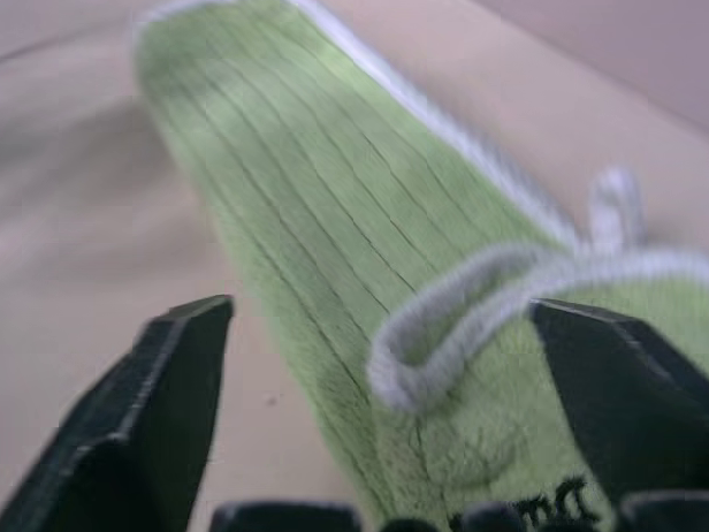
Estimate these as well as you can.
Is pixel (581, 226) or pixel (694, 431) the nearer one? Answer in a sentence.
Pixel (694, 431) sits closer.
Distance of pixel (683, 445) from the lens, in mm? Roughly is fine. Answer in a sentence.
Its depth is about 63 mm.
Find out if pixel (614, 349) is farther than 180 mm from the camera
No.
What's the length of the vector from pixel (694, 431) to pixel (683, 445), in mm? Roughly is fine. Tell me briefly.
About 3 mm, straight-line.
